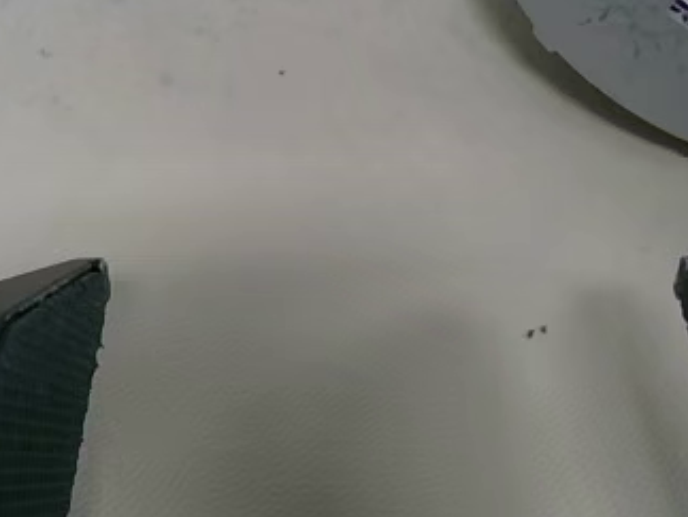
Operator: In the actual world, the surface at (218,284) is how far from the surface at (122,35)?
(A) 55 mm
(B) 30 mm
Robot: A
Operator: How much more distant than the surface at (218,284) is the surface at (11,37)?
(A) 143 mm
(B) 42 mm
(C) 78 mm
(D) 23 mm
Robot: D
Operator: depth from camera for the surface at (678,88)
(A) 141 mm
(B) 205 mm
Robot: A
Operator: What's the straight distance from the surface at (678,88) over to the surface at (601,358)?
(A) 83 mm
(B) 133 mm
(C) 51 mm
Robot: C
